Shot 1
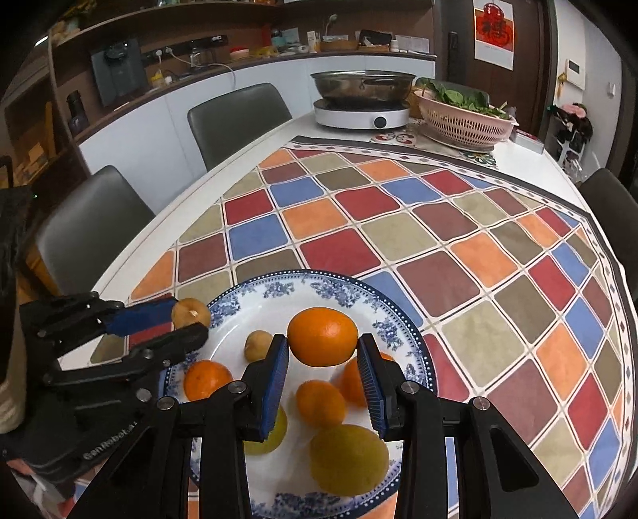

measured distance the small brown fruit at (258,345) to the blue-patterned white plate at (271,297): 0.057 m
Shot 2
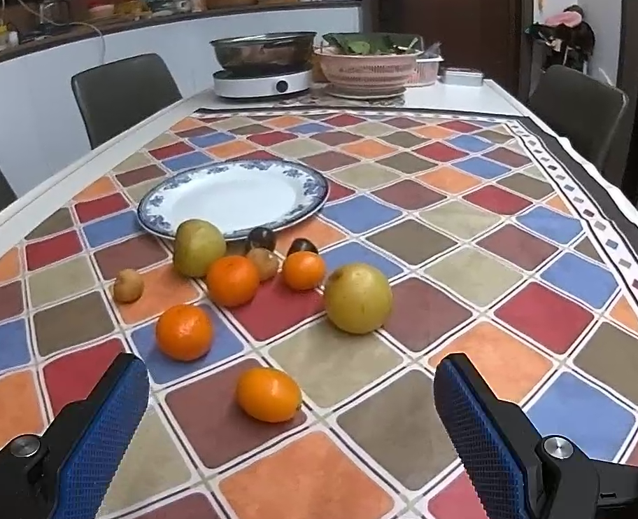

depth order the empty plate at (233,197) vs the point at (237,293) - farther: the empty plate at (233,197)
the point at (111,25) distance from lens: 1.337 m
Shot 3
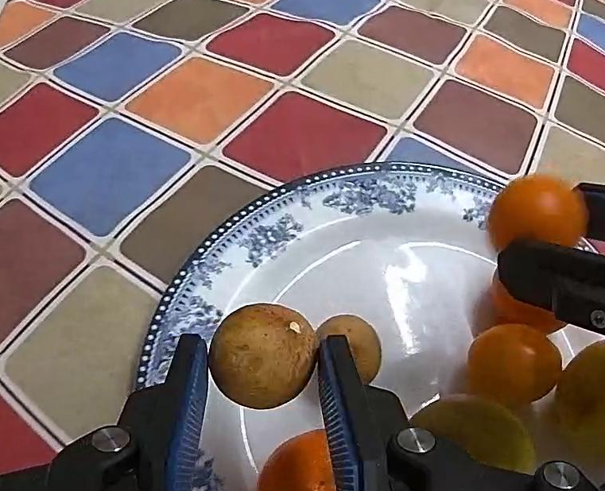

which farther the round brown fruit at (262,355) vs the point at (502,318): the point at (502,318)
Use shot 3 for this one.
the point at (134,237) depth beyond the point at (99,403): 0.046 m
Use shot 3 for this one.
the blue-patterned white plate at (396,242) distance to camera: 0.215 m
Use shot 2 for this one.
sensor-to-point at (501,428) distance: 0.082 m
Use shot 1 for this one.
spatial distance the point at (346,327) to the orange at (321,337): 0.012 m
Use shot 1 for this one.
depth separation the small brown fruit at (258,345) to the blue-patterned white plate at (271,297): 0.048 m
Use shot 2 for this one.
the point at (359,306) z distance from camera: 0.280 m
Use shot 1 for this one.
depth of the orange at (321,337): 0.106 m
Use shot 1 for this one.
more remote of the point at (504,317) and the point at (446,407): the point at (504,317)
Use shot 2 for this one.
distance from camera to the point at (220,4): 1.961 m
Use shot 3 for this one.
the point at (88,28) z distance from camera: 0.329 m
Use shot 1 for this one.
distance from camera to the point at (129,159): 0.604 m
